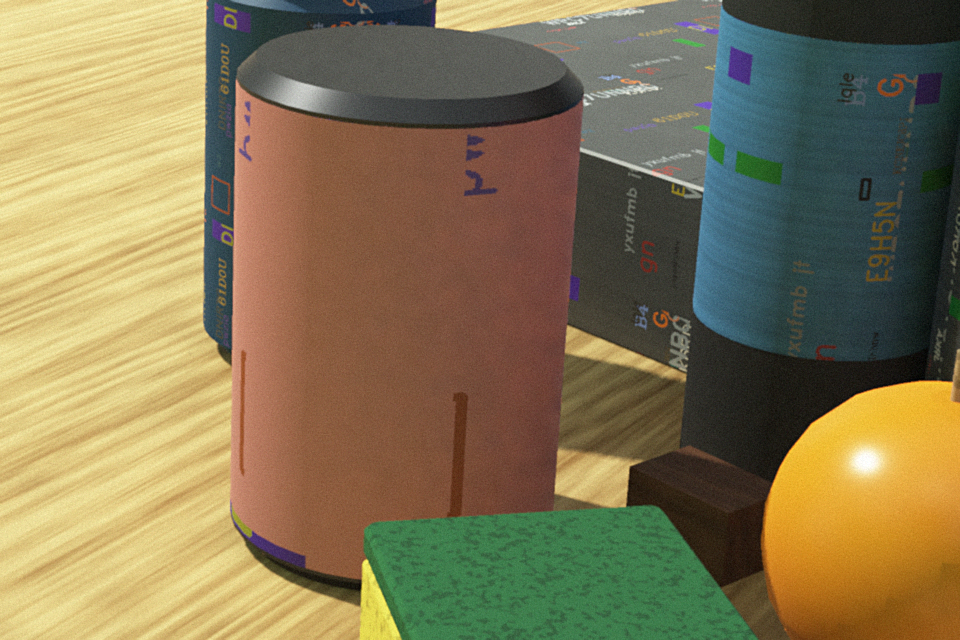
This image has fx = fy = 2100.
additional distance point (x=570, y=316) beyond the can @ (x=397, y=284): 18.9 cm.
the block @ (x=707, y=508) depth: 46.3 cm.
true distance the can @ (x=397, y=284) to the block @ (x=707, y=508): 9.1 cm.
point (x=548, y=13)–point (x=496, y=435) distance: 60.5 cm.
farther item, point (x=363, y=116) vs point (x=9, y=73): Point (x=9, y=73).
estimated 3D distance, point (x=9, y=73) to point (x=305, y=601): 46.5 cm.
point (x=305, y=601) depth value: 44.8 cm.
